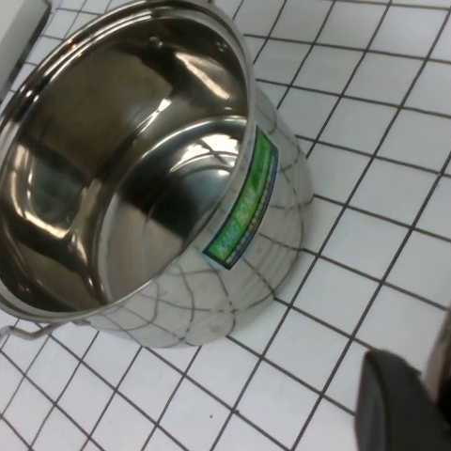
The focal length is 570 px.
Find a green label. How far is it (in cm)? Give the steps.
Position in the image: (243, 202)
Edges: (221, 263), (272, 143)
Size in the image = √((272 - 221)² + (263 - 143)²) = 130 px
True size ≈ 7.9 cm
Depth = focal length · true size / size in the image = 570 · 7.9 / 130 = 34.6 cm
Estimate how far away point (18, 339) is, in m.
0.525
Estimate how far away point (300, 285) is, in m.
0.400
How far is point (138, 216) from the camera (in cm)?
48.8
